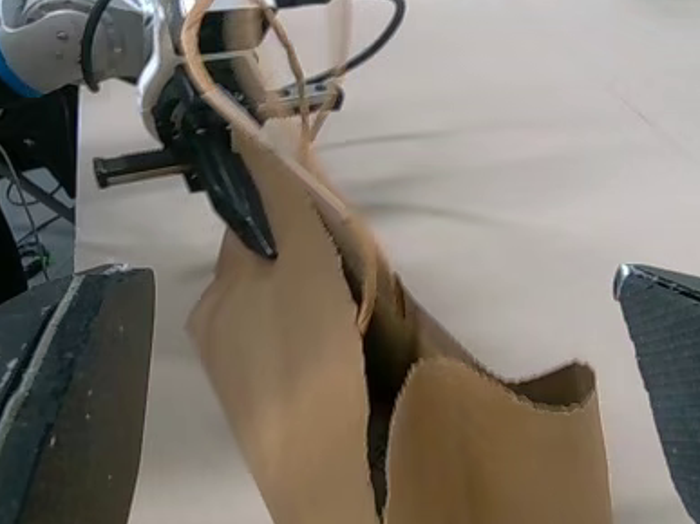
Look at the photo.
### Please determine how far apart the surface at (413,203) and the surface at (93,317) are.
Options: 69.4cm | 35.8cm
35.8cm

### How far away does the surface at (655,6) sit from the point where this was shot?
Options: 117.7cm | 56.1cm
56.1cm

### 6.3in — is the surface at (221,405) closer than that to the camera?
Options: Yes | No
No

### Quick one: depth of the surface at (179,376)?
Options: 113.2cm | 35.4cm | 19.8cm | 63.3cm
35.4cm

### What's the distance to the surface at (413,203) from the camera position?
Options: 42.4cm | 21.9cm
42.4cm

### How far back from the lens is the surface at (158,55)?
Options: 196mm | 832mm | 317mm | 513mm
317mm

